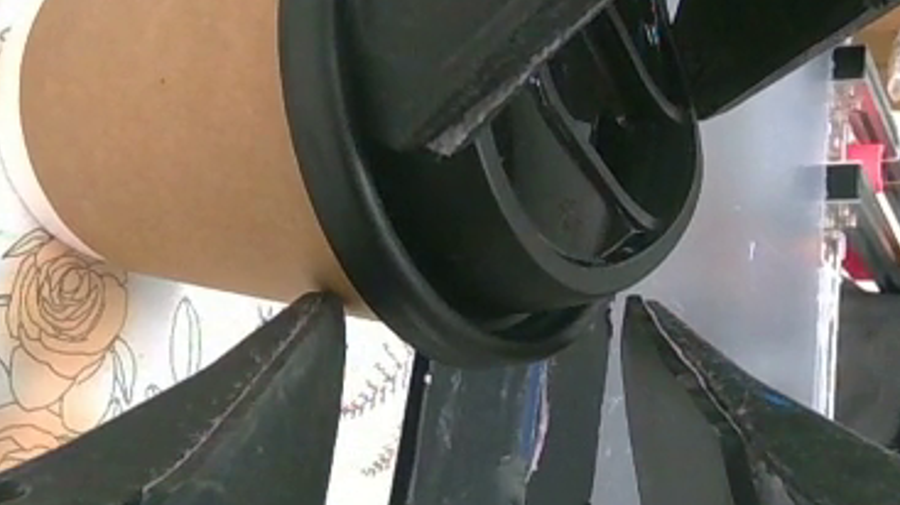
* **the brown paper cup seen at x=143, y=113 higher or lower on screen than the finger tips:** higher
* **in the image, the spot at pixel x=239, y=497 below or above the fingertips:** below
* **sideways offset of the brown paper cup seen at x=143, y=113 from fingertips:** left by 5.3 cm
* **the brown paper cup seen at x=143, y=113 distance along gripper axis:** 2.4 cm
